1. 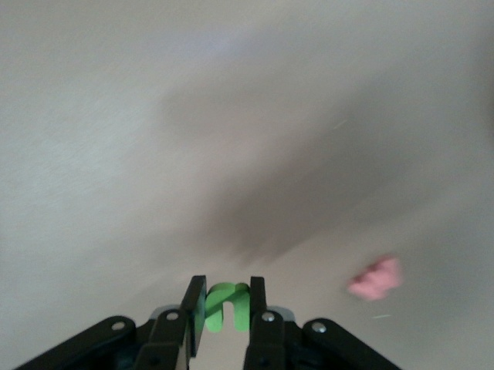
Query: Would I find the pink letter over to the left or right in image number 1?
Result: right
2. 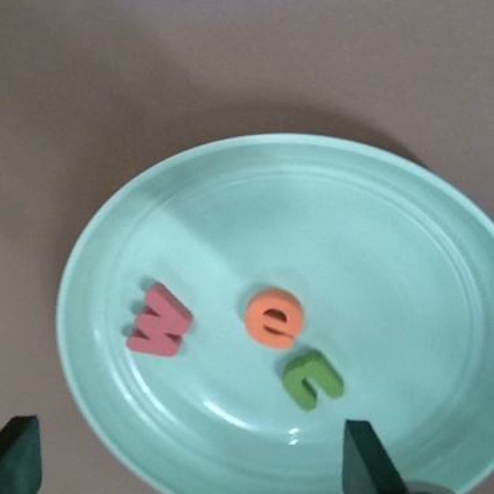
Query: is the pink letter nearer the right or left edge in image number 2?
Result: left
